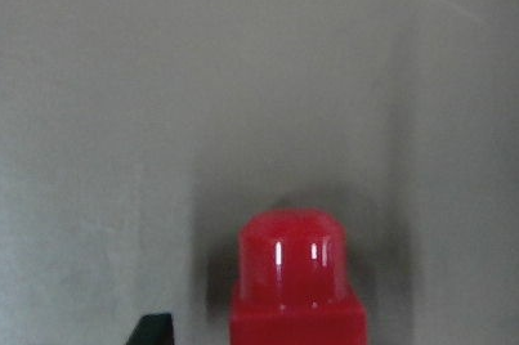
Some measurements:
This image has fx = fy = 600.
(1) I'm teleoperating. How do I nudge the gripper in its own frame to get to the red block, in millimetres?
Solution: left 14, then up 14, then back 24
